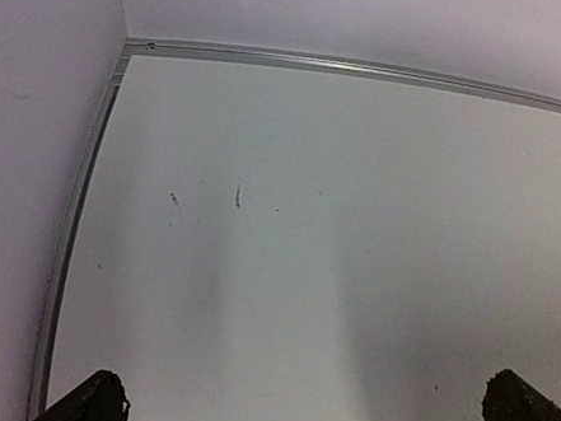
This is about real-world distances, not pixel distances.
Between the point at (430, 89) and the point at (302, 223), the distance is 27 centimetres.
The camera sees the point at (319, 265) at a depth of 40 centimetres.
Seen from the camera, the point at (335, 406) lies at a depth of 34 centimetres.
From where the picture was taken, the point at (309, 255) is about 41 centimetres away.
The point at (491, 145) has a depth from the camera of 50 centimetres.
